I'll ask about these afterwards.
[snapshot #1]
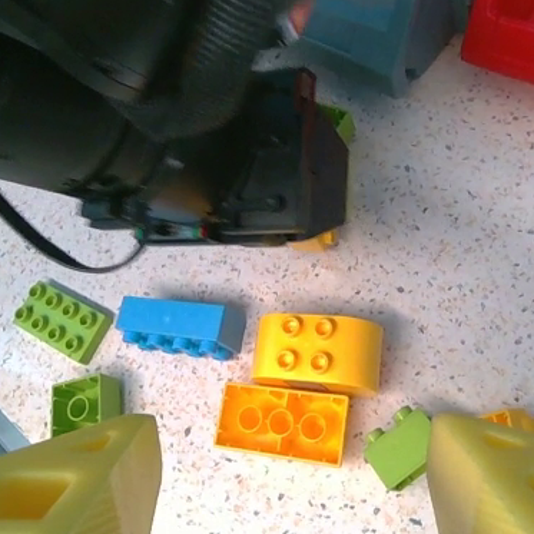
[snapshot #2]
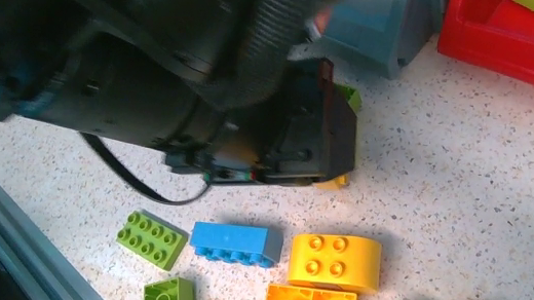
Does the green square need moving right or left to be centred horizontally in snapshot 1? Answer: right
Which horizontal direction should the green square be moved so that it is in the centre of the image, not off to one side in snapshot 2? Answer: right
